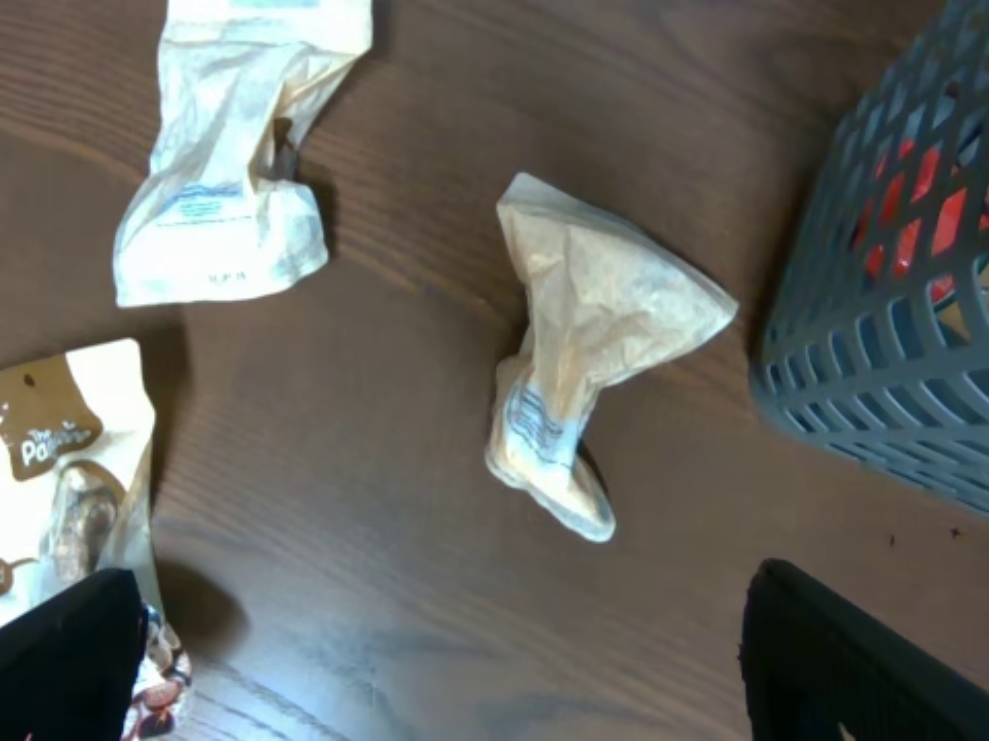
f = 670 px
Does the cream packet @ [627, 307] lie on the left-hand or right-hand side of the gripper? Reply in plain English.
=> The cream packet @ [627, 307]? right.
With 46 cm more along my pointing direction, would I still be short of the tan packet @ [36, 431]?
=> Nope.
Left of the end effector or right of it, where's the tan packet @ [36, 431]? Reply in plain English.
=> Left, judging by the image.
Guess how far the cream packet @ [627, 307] is from the lens. Reply in plain English.
=> About 38.3 cm.
